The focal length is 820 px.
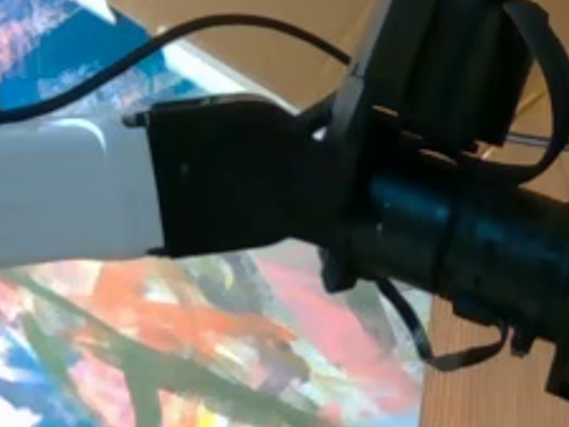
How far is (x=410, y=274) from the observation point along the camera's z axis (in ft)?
1.049

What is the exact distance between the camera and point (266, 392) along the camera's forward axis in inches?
45.51

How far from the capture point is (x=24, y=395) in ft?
4.191

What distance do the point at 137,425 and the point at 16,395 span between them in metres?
0.193

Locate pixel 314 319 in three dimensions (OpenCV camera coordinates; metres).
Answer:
(0.041, 0.137, 1.051)

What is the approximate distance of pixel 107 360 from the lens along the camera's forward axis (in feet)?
3.887

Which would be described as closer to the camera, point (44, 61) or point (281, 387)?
point (44, 61)

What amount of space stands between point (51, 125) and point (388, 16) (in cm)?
13.0

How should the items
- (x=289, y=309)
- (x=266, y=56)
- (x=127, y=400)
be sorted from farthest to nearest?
(x=127, y=400) → (x=289, y=309) → (x=266, y=56)

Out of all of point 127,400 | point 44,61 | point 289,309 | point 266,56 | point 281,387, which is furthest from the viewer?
point 127,400

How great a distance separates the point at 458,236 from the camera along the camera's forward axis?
0.307 metres

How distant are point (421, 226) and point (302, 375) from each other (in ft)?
2.744

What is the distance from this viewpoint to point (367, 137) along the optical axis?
31.8cm

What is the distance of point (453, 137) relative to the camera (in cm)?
31.7

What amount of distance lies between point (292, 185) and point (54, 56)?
0.657 metres

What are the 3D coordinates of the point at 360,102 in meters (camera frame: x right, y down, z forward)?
(0.029, -0.041, 0.314)

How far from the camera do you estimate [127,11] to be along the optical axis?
0.827m

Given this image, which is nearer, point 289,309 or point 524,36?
point 524,36

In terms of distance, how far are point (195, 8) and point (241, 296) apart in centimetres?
39.2

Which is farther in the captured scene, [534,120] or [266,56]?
[266,56]

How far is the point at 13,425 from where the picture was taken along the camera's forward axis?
1.336m

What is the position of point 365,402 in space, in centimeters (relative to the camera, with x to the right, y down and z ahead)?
(11.5, 26.6, 112.9)

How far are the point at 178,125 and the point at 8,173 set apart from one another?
0.062 meters
